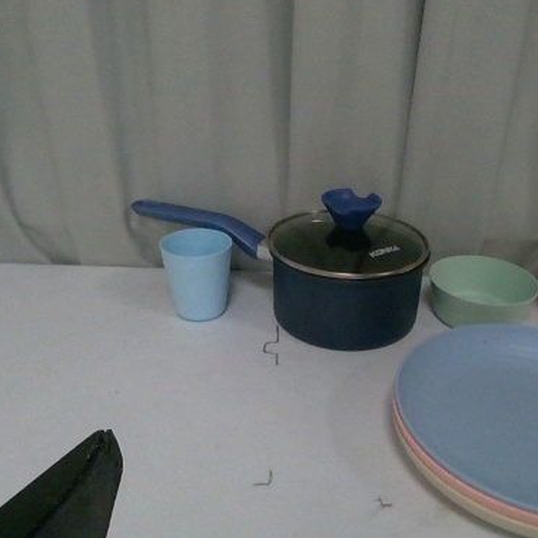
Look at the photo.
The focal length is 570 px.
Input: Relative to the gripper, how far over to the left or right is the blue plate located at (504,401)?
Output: 18.1cm right.
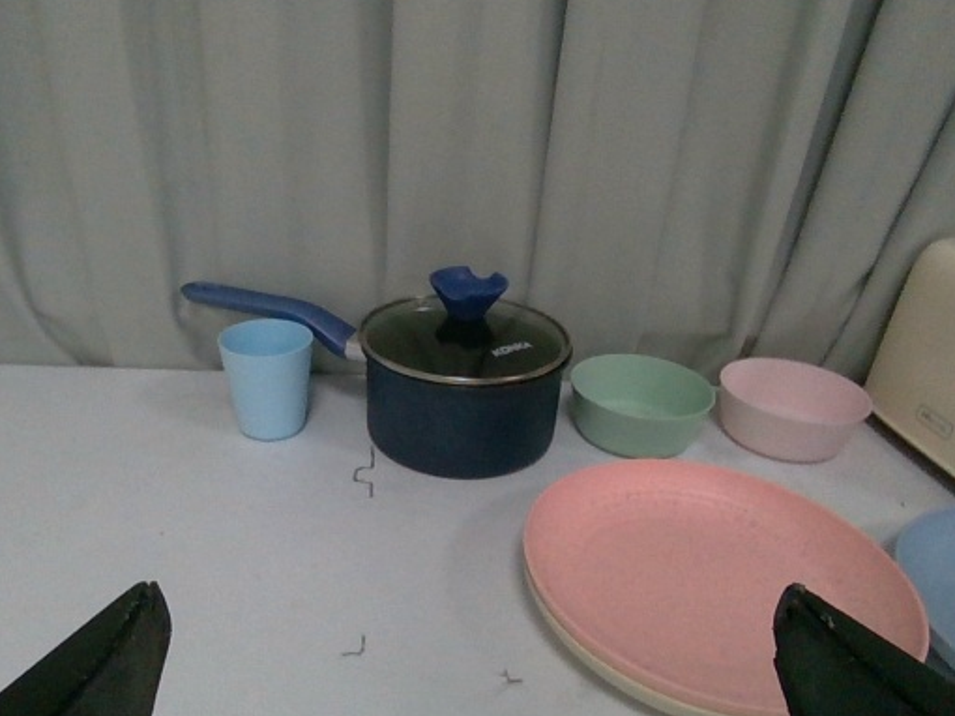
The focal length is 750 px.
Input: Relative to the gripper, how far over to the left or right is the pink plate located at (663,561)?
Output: 17.4cm right.
